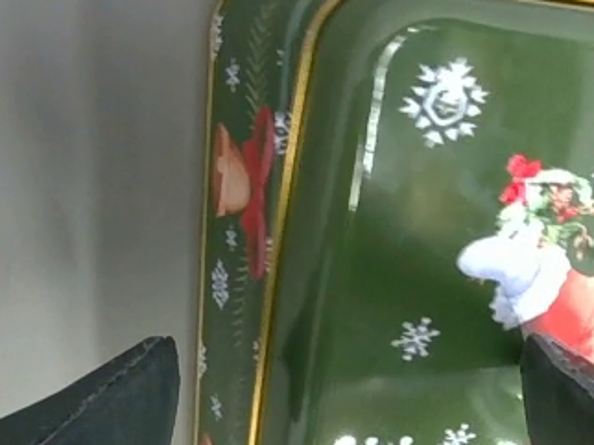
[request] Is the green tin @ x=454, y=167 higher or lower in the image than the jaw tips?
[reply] Higher
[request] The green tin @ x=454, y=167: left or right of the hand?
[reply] Right
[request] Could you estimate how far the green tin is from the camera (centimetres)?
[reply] ~12.6 centimetres
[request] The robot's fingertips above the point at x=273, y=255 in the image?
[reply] No
